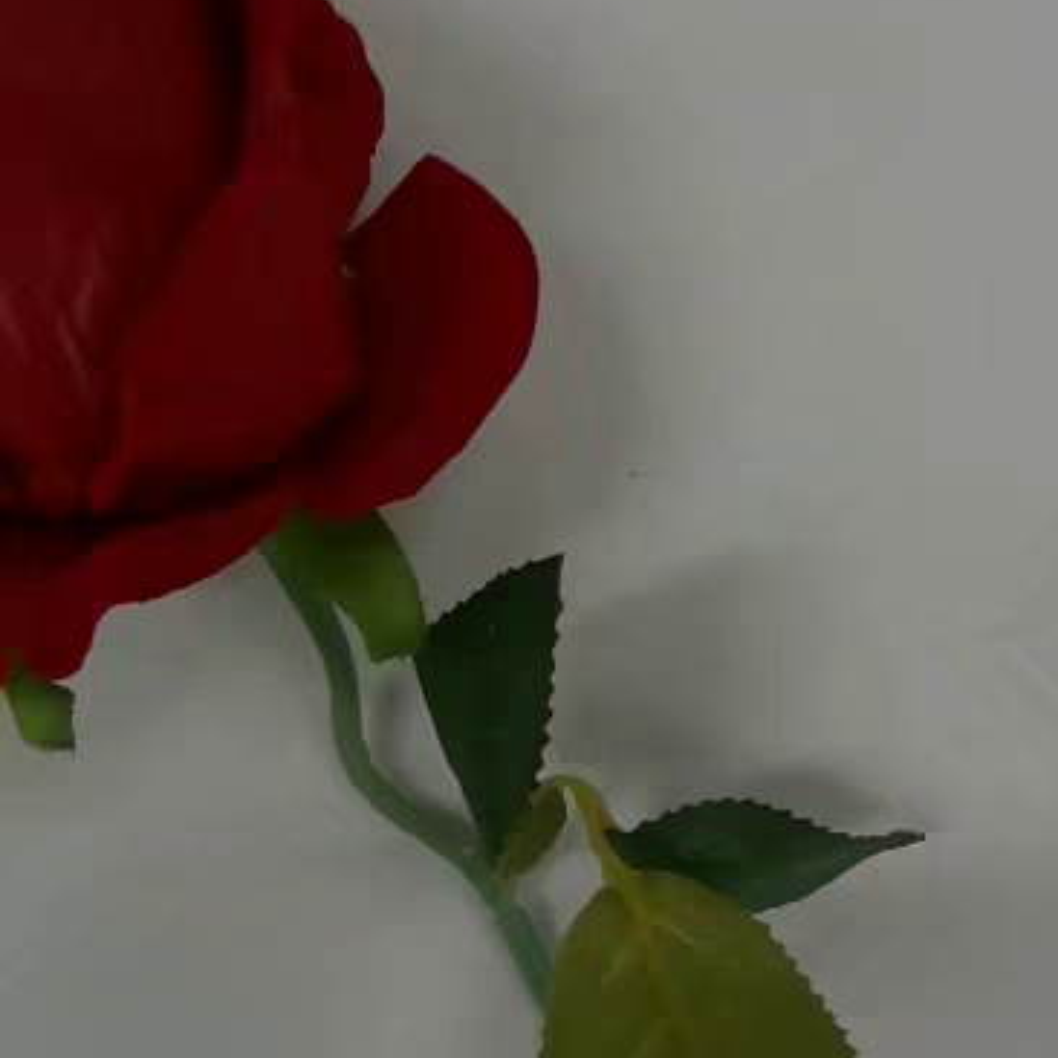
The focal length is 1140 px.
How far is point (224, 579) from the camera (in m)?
0.177
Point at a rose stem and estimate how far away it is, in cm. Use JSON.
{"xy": [345, 695], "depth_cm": 18.4}
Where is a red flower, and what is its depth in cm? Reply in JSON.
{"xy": [186, 322], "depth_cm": 11.0}
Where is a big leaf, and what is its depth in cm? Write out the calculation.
Pixel: (489, 683)
Opposite edges: (425, 699), (549, 710)
Span in pixels = sqrt((549 - 425)^2 + (710 - 699)^2) = 124 px
Actual span ≈ 1.9 cm
Distance = focal length * actual span / span in pixels = 1140 * 1.9 / 124 = 17.5 cm
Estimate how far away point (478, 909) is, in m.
0.197
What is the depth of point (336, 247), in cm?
12.1
